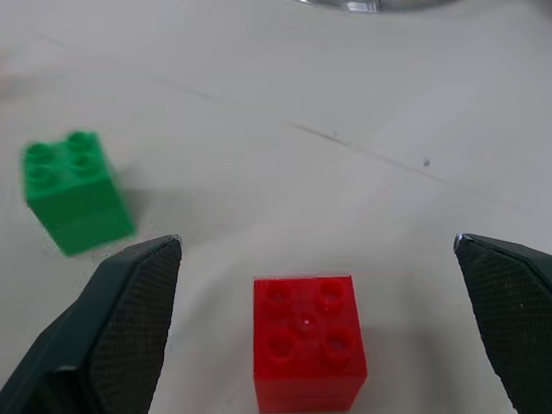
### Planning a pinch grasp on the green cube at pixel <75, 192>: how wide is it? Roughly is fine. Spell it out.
Three centimetres.

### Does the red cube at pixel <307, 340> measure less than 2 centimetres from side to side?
No.

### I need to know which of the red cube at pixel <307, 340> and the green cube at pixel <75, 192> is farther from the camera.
The green cube.

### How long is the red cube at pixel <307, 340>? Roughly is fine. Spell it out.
Four centimetres.

